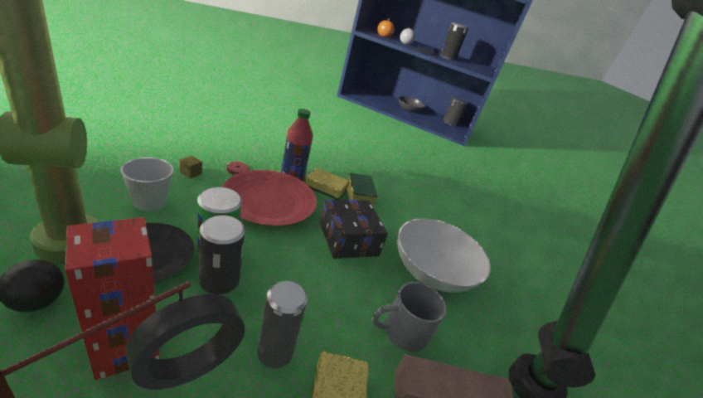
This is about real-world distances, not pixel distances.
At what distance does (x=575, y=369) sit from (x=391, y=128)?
1.039 metres

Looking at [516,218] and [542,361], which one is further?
[516,218]

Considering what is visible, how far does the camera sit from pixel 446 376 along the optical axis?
0.530 m

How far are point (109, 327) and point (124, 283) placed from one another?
70 mm

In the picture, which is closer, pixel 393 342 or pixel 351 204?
pixel 393 342

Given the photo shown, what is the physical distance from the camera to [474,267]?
78.0 centimetres

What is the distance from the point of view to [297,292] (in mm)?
481

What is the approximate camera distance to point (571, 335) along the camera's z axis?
511mm

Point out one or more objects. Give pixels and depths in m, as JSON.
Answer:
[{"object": "ball", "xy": [31, 285], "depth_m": 0.477}, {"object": "box", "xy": [109, 286], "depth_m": 0.386}, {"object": "cube", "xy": [191, 167], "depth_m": 0.828}, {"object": "cup", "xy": [149, 190], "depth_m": 0.690}]

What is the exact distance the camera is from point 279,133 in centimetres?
114.6

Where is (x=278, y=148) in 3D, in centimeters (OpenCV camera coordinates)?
(-21.4, -14.6, 106.1)

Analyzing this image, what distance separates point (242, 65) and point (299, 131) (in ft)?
3.012

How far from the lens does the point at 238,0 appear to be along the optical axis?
246.8 cm

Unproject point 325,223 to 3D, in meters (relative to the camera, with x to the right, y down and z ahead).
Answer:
(-0.057, 0.053, 0.789)

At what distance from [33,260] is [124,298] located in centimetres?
20.8

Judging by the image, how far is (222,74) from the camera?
4.735 feet

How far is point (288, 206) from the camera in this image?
84.2 cm

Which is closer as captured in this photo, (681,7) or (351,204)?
(681,7)
